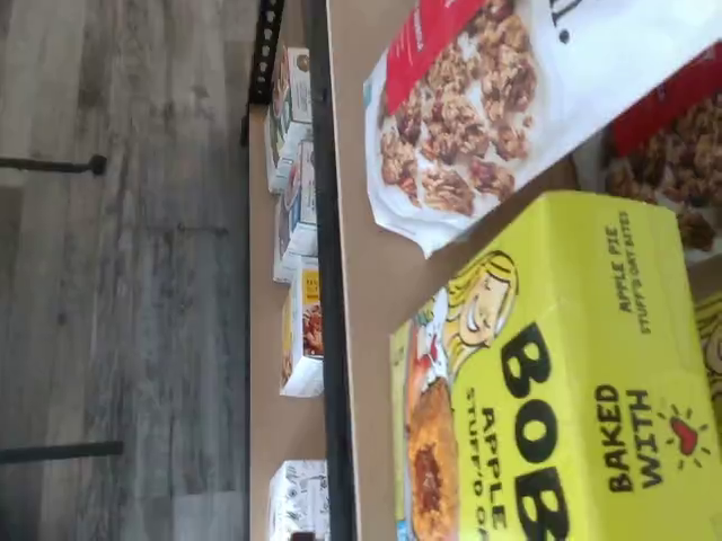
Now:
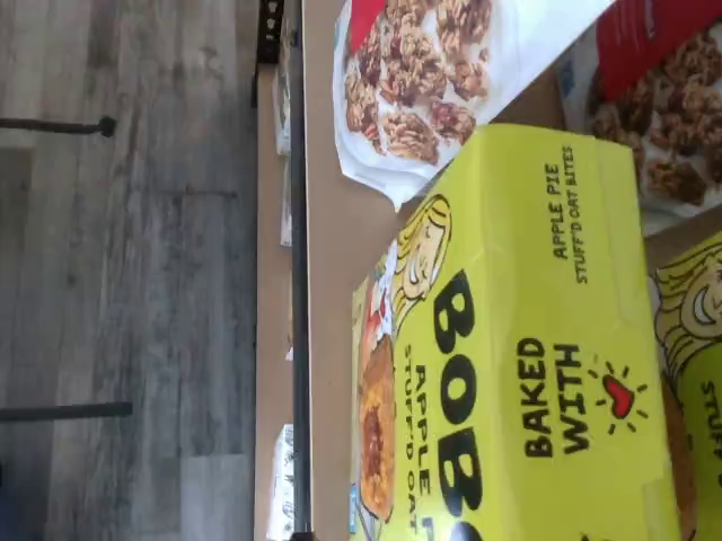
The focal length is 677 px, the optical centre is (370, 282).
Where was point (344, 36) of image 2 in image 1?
[378, 97]
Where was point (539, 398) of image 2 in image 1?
[617, 439]
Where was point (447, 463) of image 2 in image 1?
[526, 499]
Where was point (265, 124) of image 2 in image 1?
[256, 163]
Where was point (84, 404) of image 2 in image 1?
[74, 443]
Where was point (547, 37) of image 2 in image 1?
[592, 110]
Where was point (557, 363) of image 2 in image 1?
[631, 407]
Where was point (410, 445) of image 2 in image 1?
[478, 483]
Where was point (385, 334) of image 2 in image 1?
[438, 377]
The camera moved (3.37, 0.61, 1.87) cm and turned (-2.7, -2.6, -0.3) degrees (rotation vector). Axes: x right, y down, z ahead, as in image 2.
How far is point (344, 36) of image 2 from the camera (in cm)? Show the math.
In image 1: (378, 97)
Lens distortion: small
Without the rotation = (378, 97) rotated by (2.7, 2.6, 0.3) degrees = (410, 62)
Shift in x = 410 - 344 = 66 px
Pixels from centre = 410 - 370 = 40 px
Depth = (focal length * move right - pixels from centre * move ahead) / shift = (677 * 3.37 - 40 * 1.87) / 66 = (2281.49 - 74.8) / 66 = 2206.69 / 66 = 33.4 cm
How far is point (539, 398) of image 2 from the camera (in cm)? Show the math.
In image 1: (617, 439)
Lens distortion: small
Without the rotation = (617, 439) rotated by (2.7, 2.6, 0.3) degrees = (649, 410)
Shift in x = 649 - 539 = 110 px
Pixels from centre = 649 - 370 = 279 px
Depth = (focal length * move right - pixels from centre * move ahead) / shift = (677 * 3.37 - 279 * 1.87) / 110 = (2281.49 - 521.73) / 110 = 1759.76 / 110 = 16.0 cm
